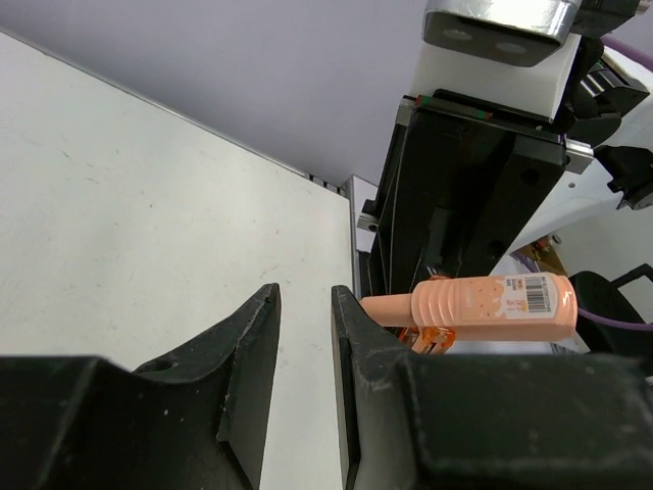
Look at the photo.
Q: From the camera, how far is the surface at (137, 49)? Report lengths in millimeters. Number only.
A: 590
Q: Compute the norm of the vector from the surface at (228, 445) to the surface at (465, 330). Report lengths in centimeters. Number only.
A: 8.7
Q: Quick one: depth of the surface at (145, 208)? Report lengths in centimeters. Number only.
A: 48.4
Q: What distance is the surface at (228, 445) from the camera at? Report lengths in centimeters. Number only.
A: 7.3
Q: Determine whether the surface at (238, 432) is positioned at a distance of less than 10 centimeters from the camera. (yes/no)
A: yes
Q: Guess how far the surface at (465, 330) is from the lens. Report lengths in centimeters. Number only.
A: 13.1
